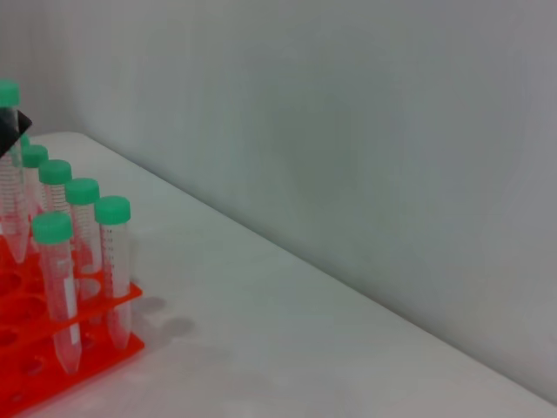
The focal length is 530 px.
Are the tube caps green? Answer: Yes, they're green.
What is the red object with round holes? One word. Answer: Rack
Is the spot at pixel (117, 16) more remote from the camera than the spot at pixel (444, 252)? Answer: yes
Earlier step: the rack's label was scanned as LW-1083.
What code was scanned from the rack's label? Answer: LW-1083
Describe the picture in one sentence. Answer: Clear plastic tubes with green caps stand in a red rack on a white surface beside a plain pale wall, with a dark gripper tip at the left edge.
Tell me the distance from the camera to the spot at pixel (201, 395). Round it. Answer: 14 inches
